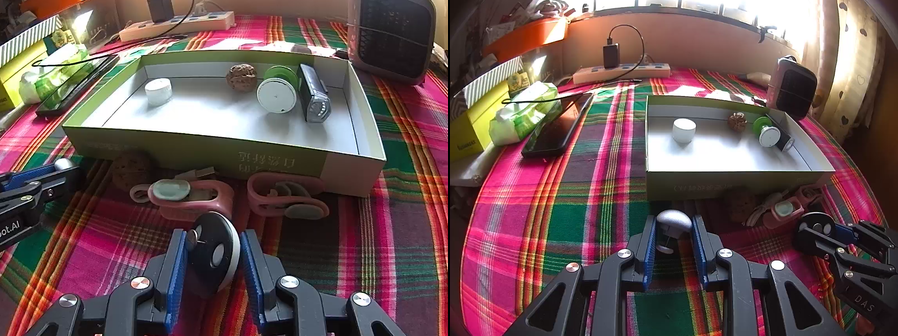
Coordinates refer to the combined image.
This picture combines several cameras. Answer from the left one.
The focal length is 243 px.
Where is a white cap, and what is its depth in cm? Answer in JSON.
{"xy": [158, 90], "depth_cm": 22.5}
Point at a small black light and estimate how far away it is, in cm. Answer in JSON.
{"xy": [312, 97], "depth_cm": 16.9}
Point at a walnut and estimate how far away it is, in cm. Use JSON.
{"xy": [132, 170], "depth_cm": 15.2}
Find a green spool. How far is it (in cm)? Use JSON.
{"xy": [277, 88], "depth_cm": 18.3}
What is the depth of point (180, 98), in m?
0.238
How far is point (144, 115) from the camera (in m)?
0.227
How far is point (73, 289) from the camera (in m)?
0.122
